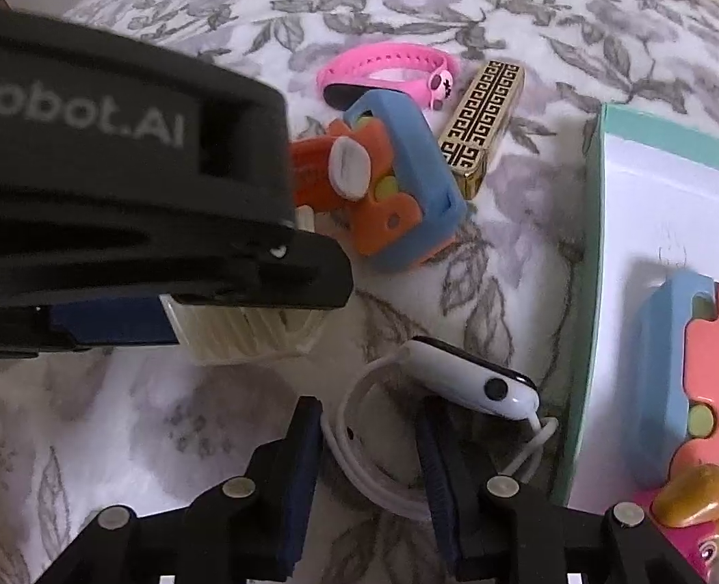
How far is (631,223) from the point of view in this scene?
0.450 ft

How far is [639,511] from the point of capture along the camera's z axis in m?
0.062

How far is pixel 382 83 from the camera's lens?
0.172 meters

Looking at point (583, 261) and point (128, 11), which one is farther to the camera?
point (128, 11)

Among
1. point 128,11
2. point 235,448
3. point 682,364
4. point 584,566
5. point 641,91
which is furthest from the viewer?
point 128,11

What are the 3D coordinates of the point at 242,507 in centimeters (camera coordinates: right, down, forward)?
(-2.3, 4.1, 7.1)

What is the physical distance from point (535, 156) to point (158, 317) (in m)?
0.157

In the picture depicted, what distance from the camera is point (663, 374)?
97mm

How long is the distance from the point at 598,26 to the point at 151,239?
290mm

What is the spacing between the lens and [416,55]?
0.627 feet

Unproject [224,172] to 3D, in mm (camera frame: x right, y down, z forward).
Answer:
(-15, -13, 43)

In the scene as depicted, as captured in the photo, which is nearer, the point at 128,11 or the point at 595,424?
the point at 595,424

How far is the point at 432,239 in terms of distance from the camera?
131 mm

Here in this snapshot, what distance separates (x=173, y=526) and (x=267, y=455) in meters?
0.032

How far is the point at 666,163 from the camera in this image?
13.6 centimetres

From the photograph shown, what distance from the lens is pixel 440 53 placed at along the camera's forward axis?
0.598 ft

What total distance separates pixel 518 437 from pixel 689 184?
0.437 feet
